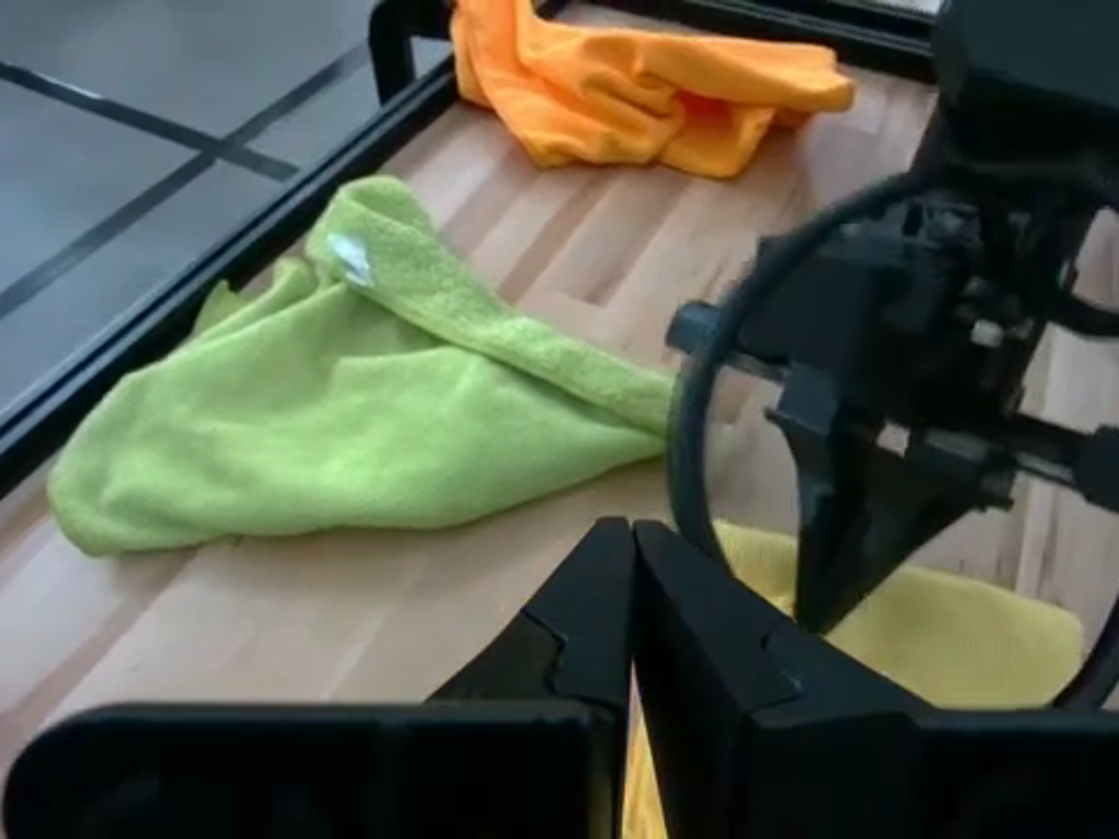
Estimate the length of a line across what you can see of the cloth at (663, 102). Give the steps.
Physical span: about 22.7 cm
Edge pixels: (458, 70), (792, 123)
Span in pixels = sqrt((792 - 458)^2 + (123 - 70)^2) = 338 px
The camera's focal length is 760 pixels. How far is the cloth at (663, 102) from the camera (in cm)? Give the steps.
Distance from the camera = focal length * physical span / span in pixels = 760 * 22.7 / 338 = 51.0 cm
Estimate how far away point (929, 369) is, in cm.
21.3
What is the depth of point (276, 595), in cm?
30.7
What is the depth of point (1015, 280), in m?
0.198
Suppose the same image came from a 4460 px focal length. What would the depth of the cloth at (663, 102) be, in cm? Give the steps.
Distance from the camera = focal length * physical span / span in pixels = 4460 * 22.7 / 338 = 299.5 cm
